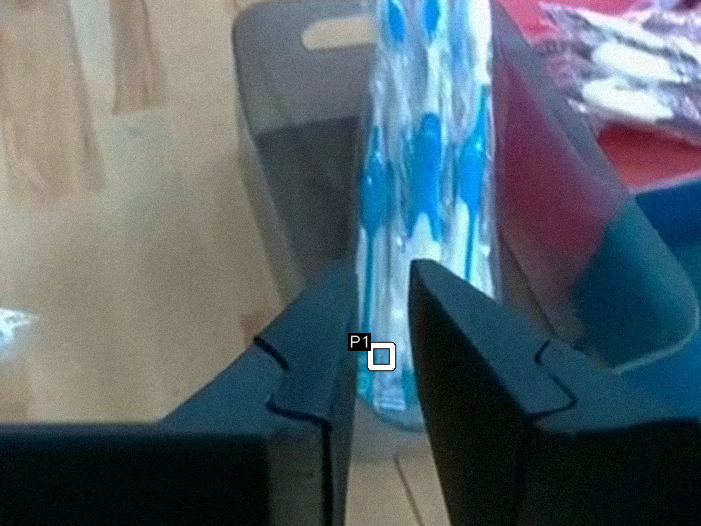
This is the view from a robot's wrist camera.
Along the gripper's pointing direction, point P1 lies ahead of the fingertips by 0.11 m.
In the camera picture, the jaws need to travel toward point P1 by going down.
